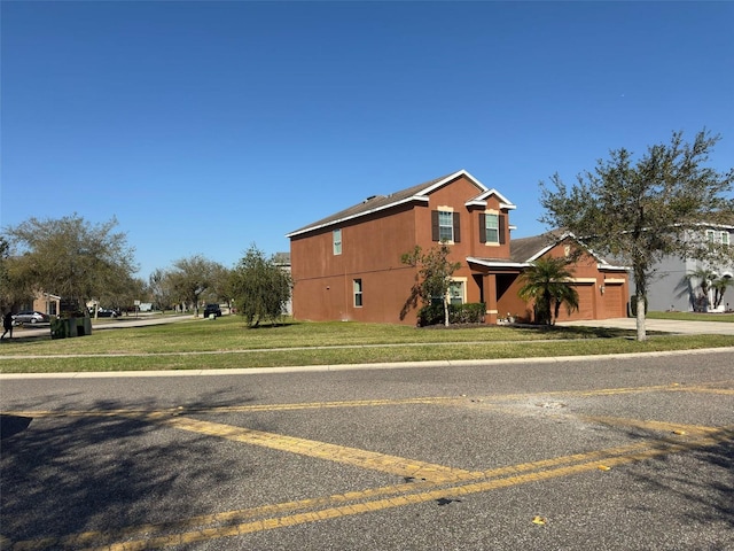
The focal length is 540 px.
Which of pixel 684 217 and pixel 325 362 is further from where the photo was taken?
pixel 684 217

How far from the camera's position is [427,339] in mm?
18359

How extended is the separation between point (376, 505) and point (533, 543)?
1.22 m

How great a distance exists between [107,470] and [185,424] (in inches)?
69.8

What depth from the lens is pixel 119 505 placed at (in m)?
4.34

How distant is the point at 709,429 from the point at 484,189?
73.4ft

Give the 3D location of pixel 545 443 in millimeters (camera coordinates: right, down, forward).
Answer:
(1923, 1811, 5816)

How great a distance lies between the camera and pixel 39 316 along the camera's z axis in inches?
2026

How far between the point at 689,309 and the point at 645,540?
36535 mm

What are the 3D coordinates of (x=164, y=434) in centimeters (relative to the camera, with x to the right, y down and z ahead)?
(-244, 191, 650)

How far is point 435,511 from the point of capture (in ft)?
13.5

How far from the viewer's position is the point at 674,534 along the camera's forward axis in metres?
3.70

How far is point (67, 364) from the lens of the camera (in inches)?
535

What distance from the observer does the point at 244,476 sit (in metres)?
4.93

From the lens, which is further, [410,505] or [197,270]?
[197,270]

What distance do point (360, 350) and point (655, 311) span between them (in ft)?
93.2

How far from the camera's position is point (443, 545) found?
3588mm

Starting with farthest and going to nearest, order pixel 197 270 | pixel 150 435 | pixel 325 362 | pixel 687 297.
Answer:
pixel 197 270 > pixel 687 297 > pixel 325 362 > pixel 150 435

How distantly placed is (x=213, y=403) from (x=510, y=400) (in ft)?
15.0

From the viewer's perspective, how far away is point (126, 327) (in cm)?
3688

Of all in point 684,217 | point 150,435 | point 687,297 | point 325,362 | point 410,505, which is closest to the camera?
point 410,505

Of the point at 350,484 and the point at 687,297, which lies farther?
the point at 687,297

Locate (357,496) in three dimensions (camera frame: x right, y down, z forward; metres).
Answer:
(-0.08, 1.82, 4.44)
